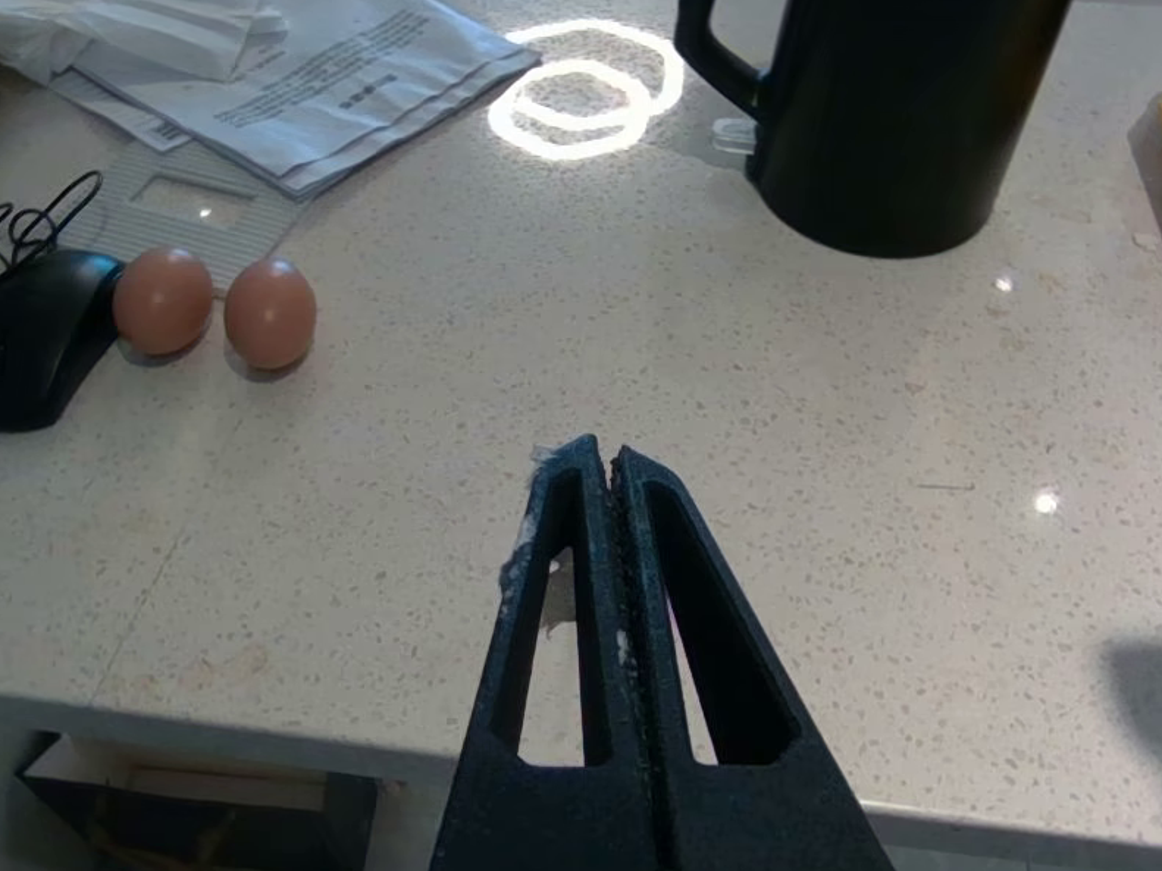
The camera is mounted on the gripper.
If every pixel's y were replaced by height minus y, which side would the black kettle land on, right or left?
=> right
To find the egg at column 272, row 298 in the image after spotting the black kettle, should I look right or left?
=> left
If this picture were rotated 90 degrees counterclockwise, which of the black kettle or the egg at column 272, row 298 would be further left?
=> the black kettle
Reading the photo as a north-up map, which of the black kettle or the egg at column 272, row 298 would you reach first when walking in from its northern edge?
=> the black kettle
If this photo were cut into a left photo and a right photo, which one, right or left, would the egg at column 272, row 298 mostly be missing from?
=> right
